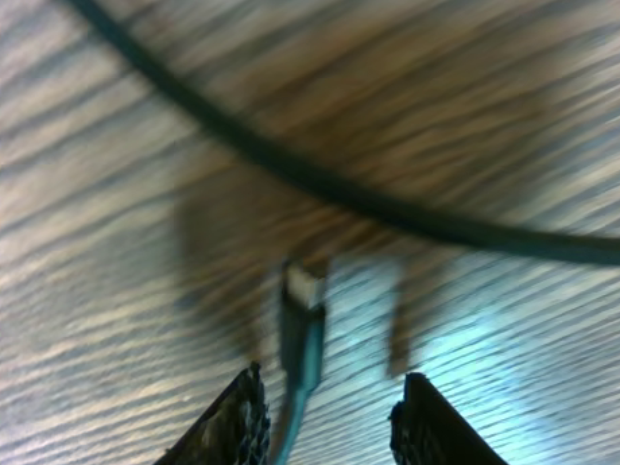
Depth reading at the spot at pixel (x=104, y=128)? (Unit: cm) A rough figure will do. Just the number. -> 9
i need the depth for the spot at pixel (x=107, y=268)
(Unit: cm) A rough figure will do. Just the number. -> 10
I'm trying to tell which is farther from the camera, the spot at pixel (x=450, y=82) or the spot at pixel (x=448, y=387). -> spot at pixel (x=448, y=387)
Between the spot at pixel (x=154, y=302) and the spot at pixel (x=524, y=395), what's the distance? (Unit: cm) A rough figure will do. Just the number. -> 9
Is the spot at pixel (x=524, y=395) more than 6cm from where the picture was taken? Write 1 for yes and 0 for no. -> 1
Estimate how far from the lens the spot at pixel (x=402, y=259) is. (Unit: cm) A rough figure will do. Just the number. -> 9
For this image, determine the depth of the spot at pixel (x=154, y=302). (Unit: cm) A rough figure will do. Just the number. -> 10
